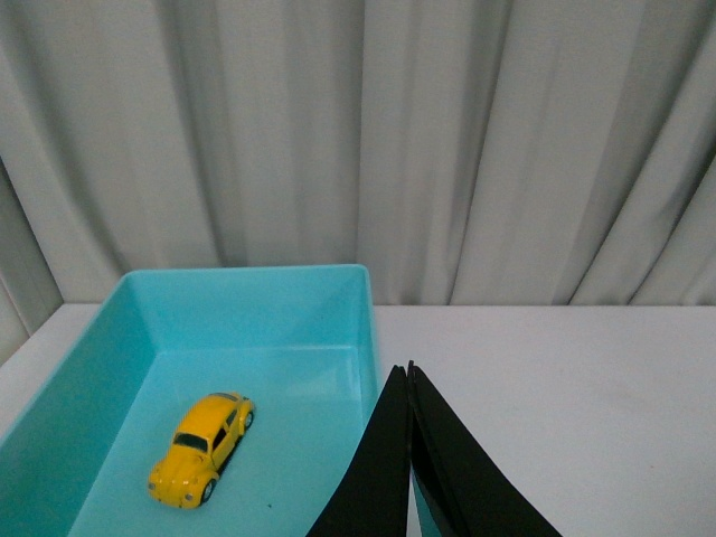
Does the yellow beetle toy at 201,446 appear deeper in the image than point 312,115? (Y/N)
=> N
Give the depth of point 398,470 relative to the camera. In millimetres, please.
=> Looks like 68 mm.
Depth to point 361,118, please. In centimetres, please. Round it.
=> About 41 cm.
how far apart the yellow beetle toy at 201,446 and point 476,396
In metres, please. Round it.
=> 0.26 m or so.
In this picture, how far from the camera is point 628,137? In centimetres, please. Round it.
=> About 43 cm.
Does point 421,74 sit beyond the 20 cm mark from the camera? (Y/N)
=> Y
